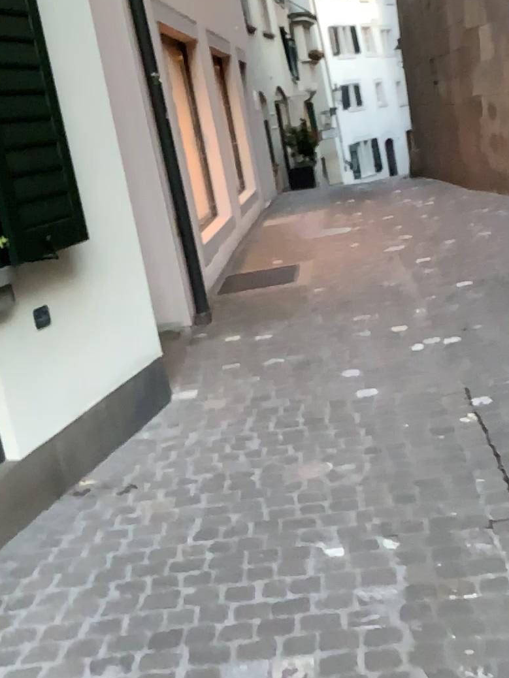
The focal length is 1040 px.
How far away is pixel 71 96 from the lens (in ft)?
14.5

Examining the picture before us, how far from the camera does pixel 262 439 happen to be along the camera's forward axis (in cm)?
430

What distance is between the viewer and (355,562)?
3.06 m

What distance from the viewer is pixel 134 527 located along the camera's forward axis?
3.57m

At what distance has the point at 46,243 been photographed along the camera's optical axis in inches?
158

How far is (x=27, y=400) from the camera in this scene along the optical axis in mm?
3855

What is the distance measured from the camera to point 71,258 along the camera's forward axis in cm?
423

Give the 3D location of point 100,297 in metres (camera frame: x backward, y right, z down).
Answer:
(-4.50, -0.65, -0.18)

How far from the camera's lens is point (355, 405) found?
4535 millimetres

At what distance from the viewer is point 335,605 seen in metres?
2.81
